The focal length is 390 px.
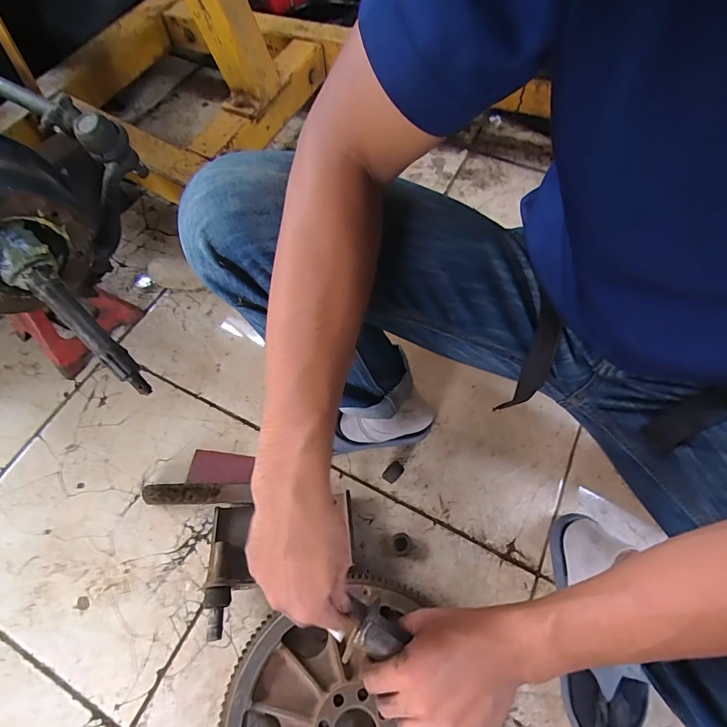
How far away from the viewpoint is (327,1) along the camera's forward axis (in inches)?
42.80

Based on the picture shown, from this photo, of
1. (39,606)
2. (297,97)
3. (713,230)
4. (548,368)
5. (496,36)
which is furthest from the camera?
(297,97)

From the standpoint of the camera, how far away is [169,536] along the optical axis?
58.8cm

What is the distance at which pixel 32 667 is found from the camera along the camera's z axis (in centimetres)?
51.8

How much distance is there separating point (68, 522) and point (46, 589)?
88 millimetres

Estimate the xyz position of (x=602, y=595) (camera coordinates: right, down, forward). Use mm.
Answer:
(165, 160, 272)

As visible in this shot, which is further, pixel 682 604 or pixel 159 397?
pixel 159 397

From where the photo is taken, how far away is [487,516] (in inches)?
23.56

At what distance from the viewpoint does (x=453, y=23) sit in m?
0.174

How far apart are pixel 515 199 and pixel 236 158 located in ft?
2.480

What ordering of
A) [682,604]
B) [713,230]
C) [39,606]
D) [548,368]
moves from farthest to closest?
[39,606] → [548,368] → [682,604] → [713,230]

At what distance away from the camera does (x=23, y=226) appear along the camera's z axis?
41.9 cm

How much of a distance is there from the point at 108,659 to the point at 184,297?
58.0 cm

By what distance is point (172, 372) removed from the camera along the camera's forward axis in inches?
27.70

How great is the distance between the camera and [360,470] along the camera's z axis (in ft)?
2.077

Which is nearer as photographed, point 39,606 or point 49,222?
point 49,222

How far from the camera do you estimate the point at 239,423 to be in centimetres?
66.3

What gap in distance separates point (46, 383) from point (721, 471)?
0.919 meters

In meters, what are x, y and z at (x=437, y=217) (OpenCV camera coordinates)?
(0.064, -0.127, 0.342)

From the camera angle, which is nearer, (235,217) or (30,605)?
(235,217)

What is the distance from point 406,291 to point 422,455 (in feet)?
1.206

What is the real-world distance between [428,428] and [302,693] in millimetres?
378

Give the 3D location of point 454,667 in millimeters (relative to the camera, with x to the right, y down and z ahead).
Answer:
(68, 228, 295)
